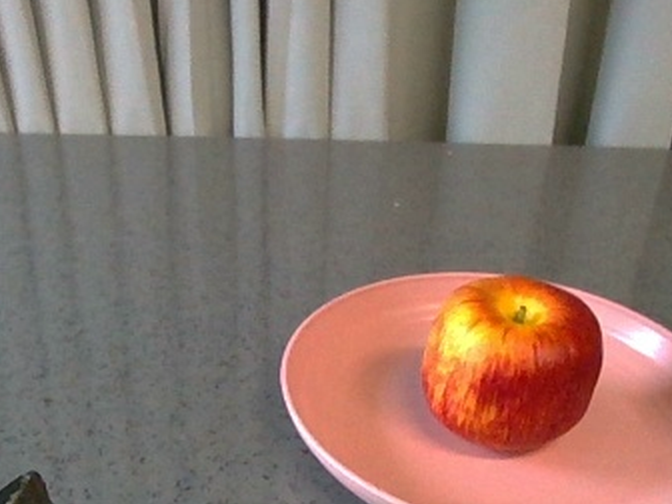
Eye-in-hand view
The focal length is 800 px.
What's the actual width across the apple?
68 mm.
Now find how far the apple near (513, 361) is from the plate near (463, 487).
56 mm.
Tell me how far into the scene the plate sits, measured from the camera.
319 mm.
